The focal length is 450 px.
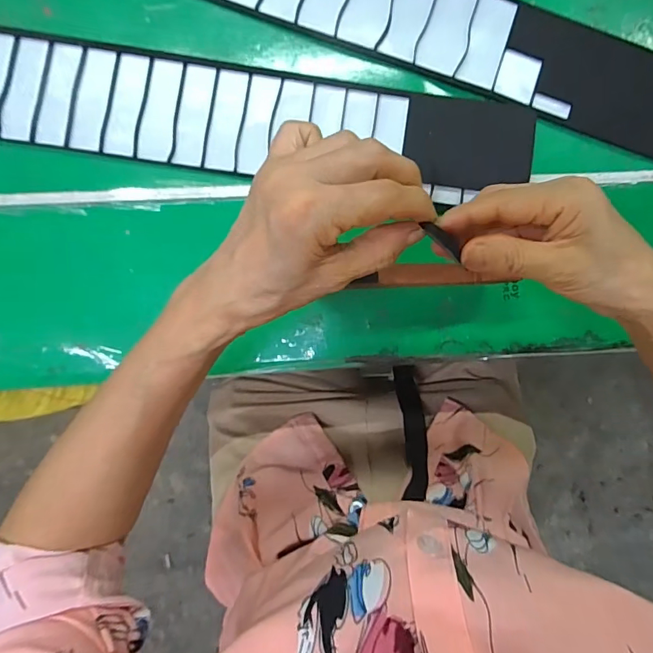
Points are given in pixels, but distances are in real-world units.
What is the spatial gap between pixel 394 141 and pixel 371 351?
184 millimetres

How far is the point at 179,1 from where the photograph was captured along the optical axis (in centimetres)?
37.6

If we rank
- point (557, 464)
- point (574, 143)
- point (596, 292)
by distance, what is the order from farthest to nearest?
point (557, 464), point (574, 143), point (596, 292)

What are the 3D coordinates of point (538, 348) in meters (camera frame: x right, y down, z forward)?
(0.189, 0.017, 0.382)

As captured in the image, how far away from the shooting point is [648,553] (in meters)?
1.040

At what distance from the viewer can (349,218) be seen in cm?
18.7

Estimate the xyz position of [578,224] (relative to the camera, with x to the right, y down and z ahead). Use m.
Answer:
(0.123, -0.050, 0.203)

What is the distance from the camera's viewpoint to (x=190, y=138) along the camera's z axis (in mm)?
379

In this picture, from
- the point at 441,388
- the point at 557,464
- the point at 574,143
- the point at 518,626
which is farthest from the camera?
the point at 557,464

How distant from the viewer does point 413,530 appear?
238 millimetres

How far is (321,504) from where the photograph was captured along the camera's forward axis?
1.289 ft

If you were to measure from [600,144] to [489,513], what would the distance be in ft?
1.121

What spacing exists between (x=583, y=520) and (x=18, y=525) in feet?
3.817

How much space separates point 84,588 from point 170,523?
93.4 cm

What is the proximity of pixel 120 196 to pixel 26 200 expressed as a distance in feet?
0.253

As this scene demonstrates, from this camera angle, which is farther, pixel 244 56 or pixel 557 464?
pixel 557 464

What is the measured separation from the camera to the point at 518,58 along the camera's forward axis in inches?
14.36

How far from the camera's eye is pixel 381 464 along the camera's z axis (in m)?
0.413

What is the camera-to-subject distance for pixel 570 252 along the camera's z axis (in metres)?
0.206

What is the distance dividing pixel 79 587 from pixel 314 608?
121 mm

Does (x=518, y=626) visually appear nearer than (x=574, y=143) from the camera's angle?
Yes

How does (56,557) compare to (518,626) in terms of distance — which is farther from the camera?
(56,557)

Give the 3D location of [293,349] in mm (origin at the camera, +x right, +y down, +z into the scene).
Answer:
(-26, 16, 391)
